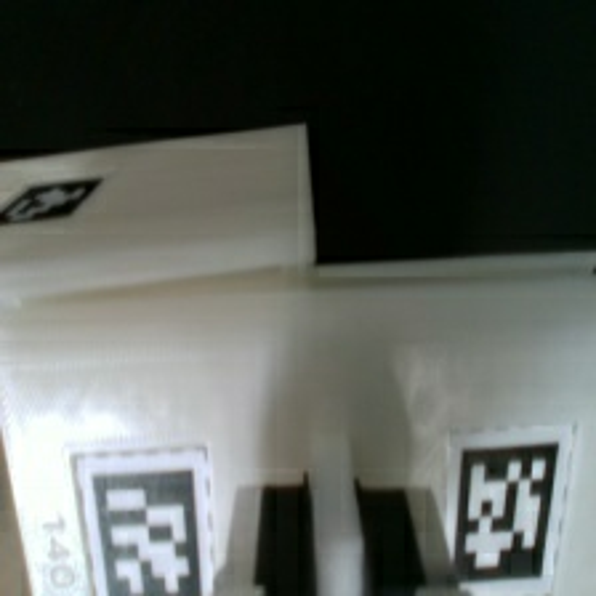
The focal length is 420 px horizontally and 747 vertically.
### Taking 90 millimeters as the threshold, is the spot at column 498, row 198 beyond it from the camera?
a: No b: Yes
b

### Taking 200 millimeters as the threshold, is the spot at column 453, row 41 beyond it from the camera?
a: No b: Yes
a

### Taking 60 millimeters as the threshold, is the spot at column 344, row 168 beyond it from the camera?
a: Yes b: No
a

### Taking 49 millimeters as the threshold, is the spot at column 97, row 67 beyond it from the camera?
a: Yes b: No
a

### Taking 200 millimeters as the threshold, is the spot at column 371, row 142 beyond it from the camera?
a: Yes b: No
b

